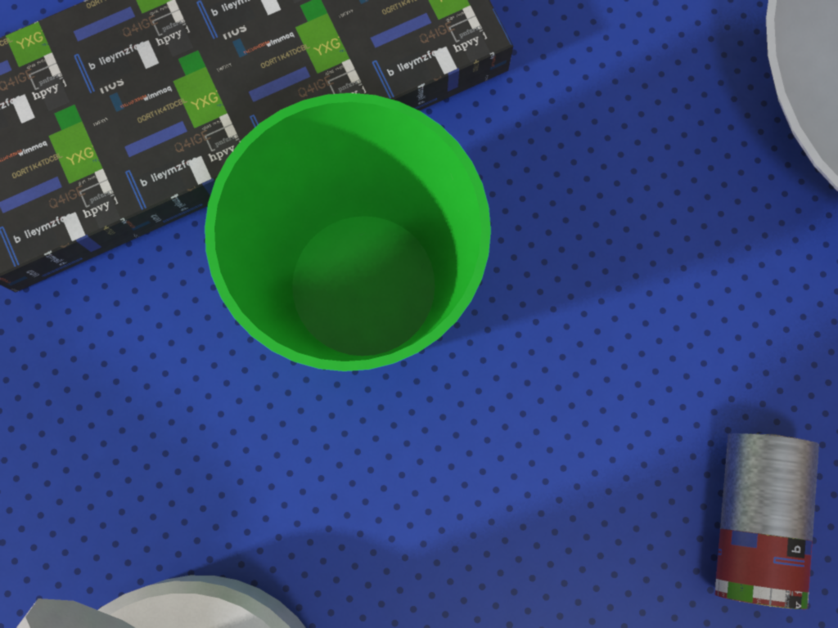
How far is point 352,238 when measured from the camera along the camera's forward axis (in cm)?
43.4

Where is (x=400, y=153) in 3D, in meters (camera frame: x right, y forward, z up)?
(-0.006, 0.373, 0.056)

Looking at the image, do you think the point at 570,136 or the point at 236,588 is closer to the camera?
the point at 236,588

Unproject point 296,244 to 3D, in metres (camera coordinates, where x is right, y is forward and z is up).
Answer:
(-0.048, 0.424, 0.028)

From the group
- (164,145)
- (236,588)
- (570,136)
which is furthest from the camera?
(570,136)

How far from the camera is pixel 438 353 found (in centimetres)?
43.1

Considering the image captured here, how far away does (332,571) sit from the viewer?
417mm

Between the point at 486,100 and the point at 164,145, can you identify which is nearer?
the point at 164,145

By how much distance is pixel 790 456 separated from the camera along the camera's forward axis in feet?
1.28

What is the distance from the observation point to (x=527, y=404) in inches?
16.81

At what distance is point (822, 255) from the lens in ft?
1.43

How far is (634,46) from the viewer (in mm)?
452

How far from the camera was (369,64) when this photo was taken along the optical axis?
0.42m

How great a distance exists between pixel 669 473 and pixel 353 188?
16.6 centimetres

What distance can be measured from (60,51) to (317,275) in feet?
0.44

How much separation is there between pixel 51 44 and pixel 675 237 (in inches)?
10.29

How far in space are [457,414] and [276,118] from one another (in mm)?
145
